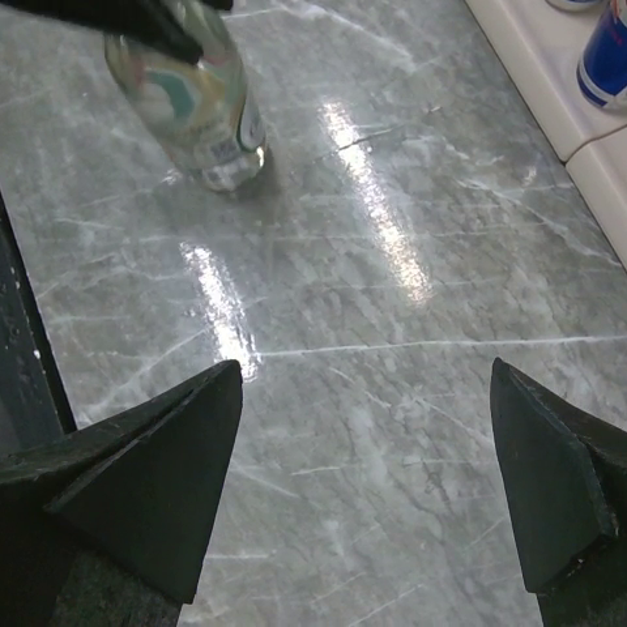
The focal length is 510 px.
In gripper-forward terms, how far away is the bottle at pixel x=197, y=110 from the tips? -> around 164 mm
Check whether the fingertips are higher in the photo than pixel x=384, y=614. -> yes
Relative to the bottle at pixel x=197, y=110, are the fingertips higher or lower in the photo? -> lower
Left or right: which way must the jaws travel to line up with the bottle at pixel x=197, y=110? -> left
